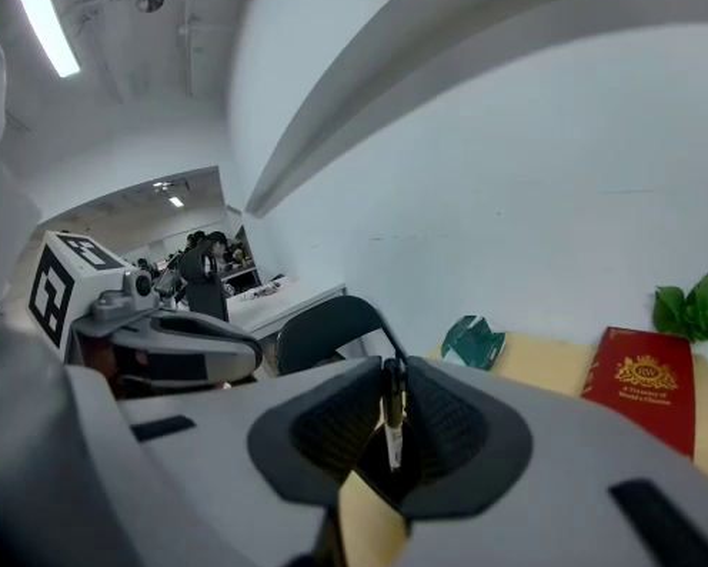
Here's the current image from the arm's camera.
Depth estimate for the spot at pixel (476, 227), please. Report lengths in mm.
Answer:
Roughly 439 mm from the viewpoint.
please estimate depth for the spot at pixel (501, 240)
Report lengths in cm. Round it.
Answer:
About 40 cm.
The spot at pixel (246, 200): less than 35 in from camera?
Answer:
No
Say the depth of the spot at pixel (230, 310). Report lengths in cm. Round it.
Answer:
The depth is 122 cm.
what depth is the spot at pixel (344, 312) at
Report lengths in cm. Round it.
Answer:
Around 91 cm.
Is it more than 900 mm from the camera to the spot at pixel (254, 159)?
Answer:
Yes
